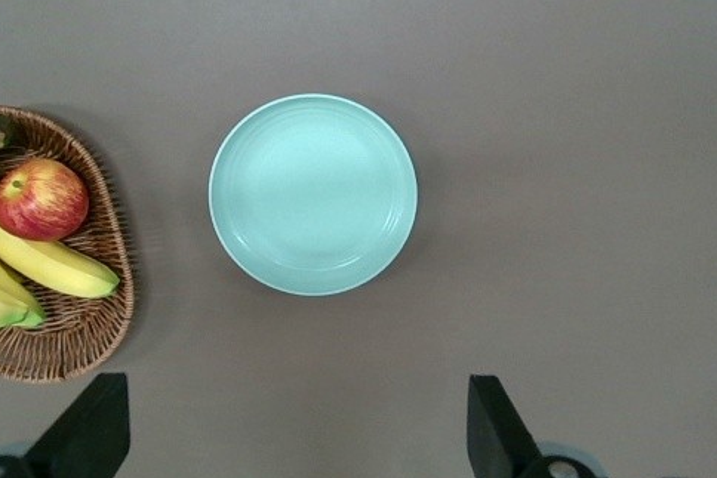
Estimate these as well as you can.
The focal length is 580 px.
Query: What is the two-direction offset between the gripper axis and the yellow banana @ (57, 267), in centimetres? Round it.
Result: left: 25 centimetres, down: 6 centimetres
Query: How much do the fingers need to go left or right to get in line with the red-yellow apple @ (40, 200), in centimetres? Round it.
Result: left: 25 centimetres
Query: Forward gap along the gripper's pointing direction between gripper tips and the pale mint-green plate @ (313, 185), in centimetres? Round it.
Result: about 40 centimetres
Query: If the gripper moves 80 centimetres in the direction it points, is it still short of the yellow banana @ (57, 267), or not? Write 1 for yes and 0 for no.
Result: 0
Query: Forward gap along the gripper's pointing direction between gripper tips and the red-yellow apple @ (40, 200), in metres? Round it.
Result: about 0.33 metres
